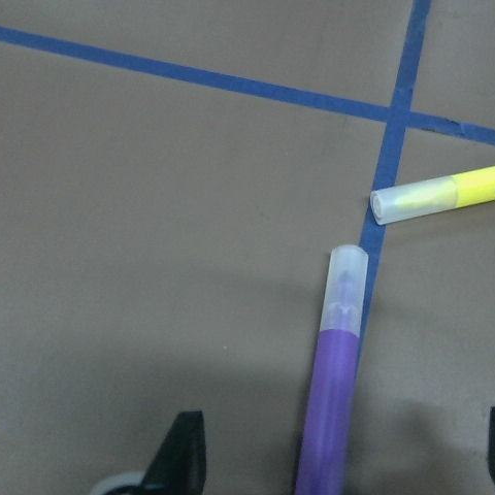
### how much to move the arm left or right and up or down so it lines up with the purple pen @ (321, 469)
0.8 cm to the left / 1.6 cm down

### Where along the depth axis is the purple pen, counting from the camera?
~16.1 cm

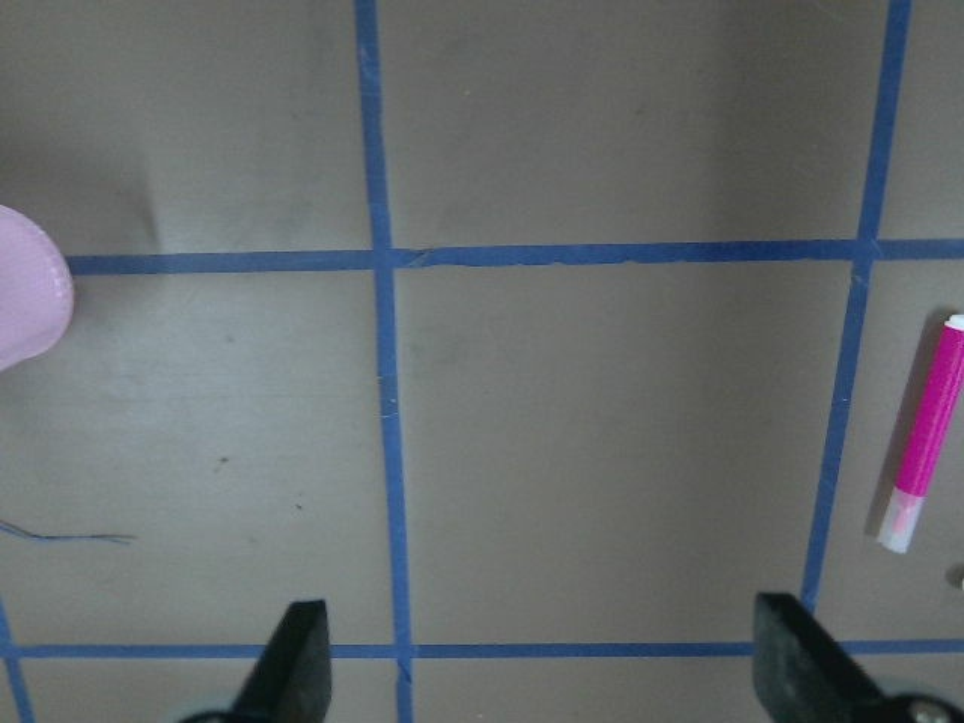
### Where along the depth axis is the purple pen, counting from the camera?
~36.6 cm

